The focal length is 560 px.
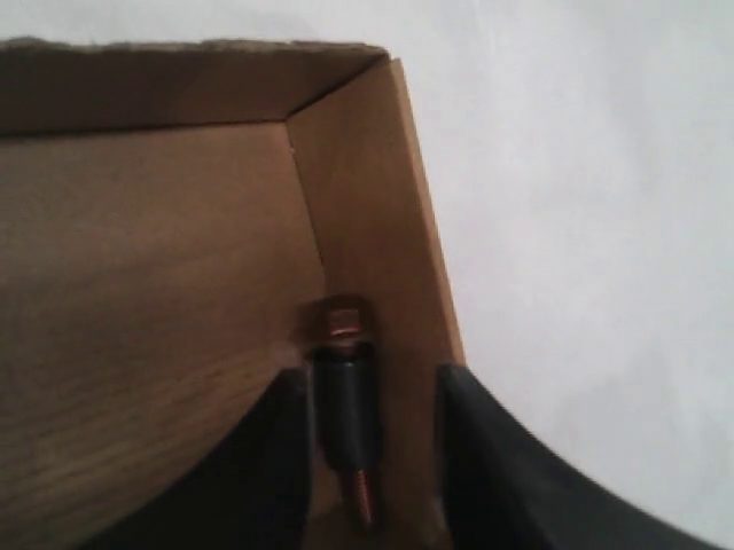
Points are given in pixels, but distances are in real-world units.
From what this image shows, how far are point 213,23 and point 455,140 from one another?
101 mm

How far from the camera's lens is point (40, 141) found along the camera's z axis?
5.38 inches

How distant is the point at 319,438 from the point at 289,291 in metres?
0.044

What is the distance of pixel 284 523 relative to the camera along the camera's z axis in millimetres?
86

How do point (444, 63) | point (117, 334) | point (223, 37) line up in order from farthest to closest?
point (444, 63) > point (223, 37) > point (117, 334)

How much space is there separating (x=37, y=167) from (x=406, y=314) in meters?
0.097

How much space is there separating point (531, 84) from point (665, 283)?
140 millimetres

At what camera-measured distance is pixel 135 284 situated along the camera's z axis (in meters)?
0.147

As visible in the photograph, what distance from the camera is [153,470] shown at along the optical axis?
0.145m

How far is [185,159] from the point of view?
0.157 meters

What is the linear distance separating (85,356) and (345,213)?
0.076 metres

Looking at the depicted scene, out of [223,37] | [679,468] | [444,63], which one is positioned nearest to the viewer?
[223,37]

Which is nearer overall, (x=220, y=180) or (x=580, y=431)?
(x=220, y=180)

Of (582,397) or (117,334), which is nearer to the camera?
(117,334)

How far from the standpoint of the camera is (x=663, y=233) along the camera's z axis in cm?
31.7

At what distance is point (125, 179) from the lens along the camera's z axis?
148 mm

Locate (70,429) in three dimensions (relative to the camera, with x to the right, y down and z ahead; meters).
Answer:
(-0.070, 0.042, 0.135)

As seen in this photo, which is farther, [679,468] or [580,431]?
[679,468]

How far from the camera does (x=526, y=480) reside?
74 millimetres

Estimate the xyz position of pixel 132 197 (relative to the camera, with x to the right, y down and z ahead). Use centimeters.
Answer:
(-6.1, -1.4, 14.8)

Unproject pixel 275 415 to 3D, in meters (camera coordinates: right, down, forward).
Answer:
(-0.015, 0.027, 0.093)

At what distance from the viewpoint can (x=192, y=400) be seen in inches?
6.00

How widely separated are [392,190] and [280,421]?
0.072m
